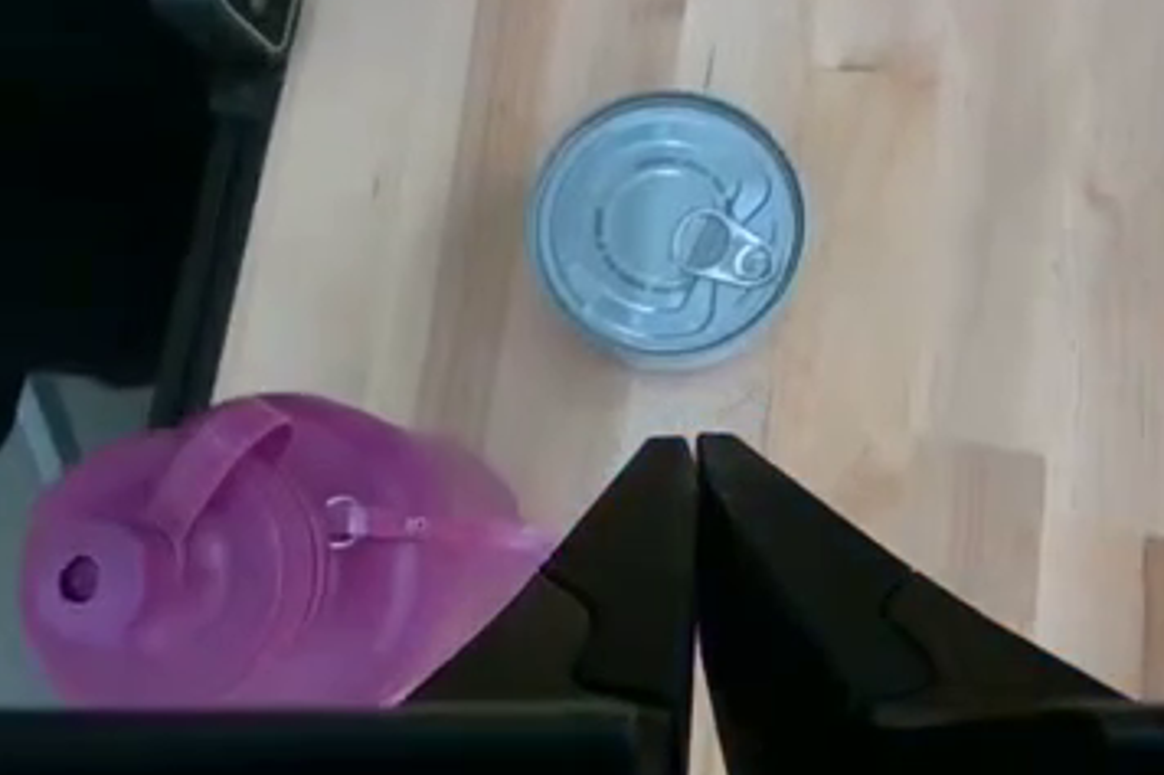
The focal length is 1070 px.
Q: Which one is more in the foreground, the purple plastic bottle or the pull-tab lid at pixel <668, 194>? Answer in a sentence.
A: In this photo, of the purple plastic bottle and the pull-tab lid at pixel <668, 194>, the one closer to the camera is the purple plastic bottle.
